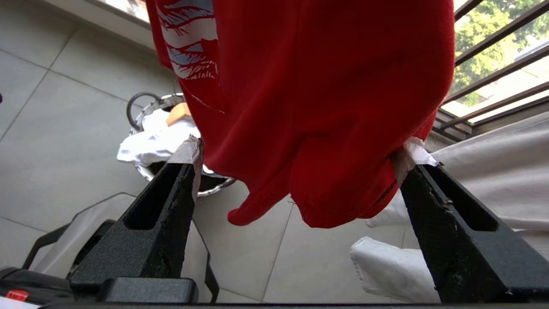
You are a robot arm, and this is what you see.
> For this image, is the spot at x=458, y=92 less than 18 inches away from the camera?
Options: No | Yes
No
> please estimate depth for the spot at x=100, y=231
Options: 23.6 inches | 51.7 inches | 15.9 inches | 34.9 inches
34.9 inches
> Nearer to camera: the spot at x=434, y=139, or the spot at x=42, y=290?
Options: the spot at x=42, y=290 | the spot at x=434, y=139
the spot at x=42, y=290
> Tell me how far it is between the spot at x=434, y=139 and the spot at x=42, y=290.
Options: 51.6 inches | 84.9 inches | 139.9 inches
51.6 inches
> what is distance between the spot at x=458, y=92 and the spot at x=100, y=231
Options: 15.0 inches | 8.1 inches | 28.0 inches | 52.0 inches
52.0 inches
